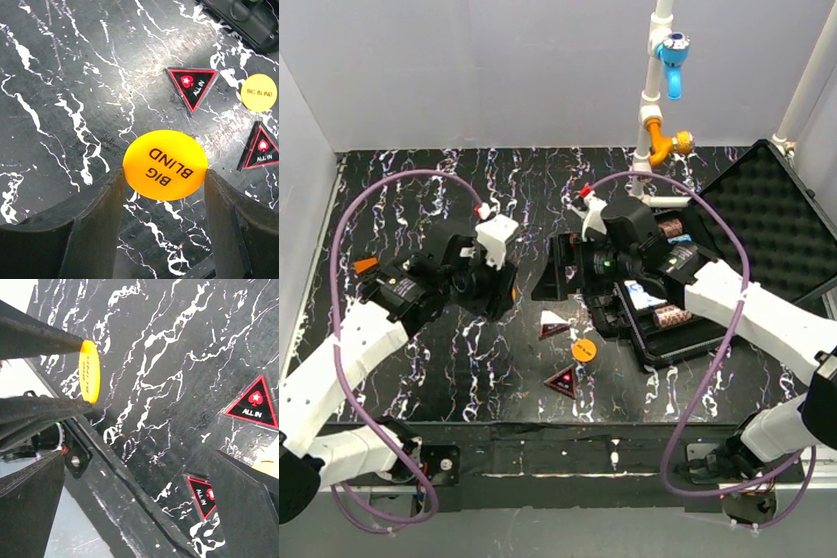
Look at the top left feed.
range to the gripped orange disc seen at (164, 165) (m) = 0.142
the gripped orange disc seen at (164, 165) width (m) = 0.049
